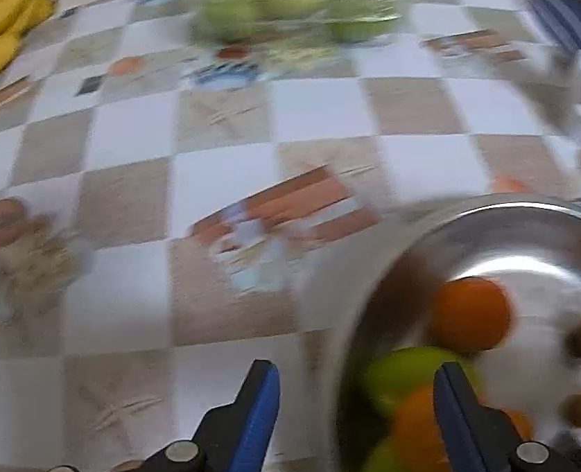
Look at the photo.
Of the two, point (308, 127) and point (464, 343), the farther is point (308, 127).
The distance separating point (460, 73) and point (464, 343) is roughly 225mm.
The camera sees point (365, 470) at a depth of 152mm.
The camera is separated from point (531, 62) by 318mm.
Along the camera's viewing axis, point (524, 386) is 185mm out.
